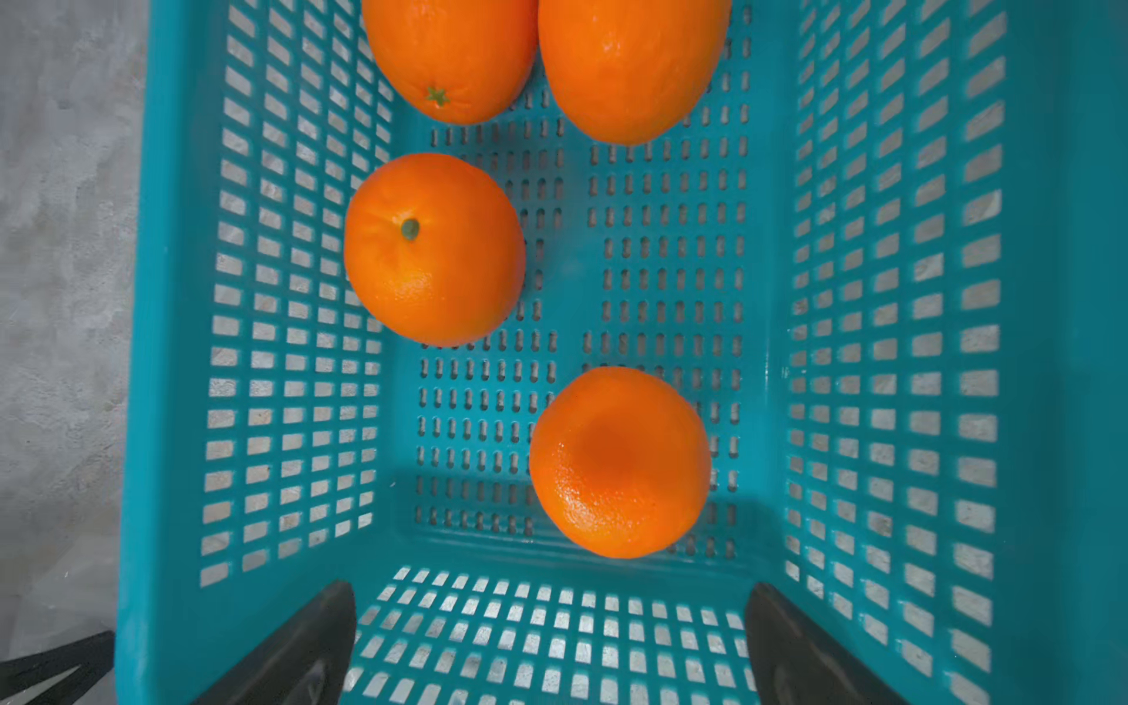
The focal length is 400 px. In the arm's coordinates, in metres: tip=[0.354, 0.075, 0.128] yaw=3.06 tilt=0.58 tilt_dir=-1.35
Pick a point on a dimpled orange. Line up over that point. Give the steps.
Dimpled orange: at (620, 460)
Where the gripper would land: (577, 528)
Offset right in the image ≈ 0.016 m
Offset up in the image ≈ 0.024 m
Image right, in the arm's axes = (cos(yaw), sin(yaw)) = (cos(3.06), sin(3.06)) = (-0.997, 0.082)
Image up, in the arm's axes = (-sin(yaw), cos(yaw)) = (-0.082, -0.997)
Move = offset right × image right + offset up × image up = 0.016 × (-0.997, 0.082) + 0.024 × (-0.082, -0.997) = (-0.018, -0.023) m
New position = tip + move = (0.354, 0.075) + (-0.018, -0.023) = (0.336, 0.052) m
Length of the move = √((-0.018)² + (-0.023)²) = 0.029 m
Already lined up (within 0.02 m)? 0.029 ≥ 0.02, so no
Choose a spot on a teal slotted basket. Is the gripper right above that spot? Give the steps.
Teal slotted basket: at (171, 366)
Where the gripper would land: (577, 528)
Offset right in the image ≈ -0.128 m
Offset up in the image ≈ 0.054 m
Image right, in the arm's axes = (cos(yaw), sin(yaw)) = (cos(3.06), sin(3.06)) = (-0.997, 0.082)
Image up, in the arm's axes = (-sin(yaw), cos(yaw)) = (-0.082, -0.997)
Move = offset right × image right + offset up × image up = -0.128 × (-0.997, 0.082) + 0.054 × (-0.082, -0.997) = (0.123, -0.064) m
New position = tip + move = (0.354, 0.075) + (0.123, -0.064) = (0.477, 0.011) m
Length of the move = √(0.123² + (-0.064)²) = 0.139 m
Lined up (within 0.02 m)? 0.139 ≥ 0.02, so no
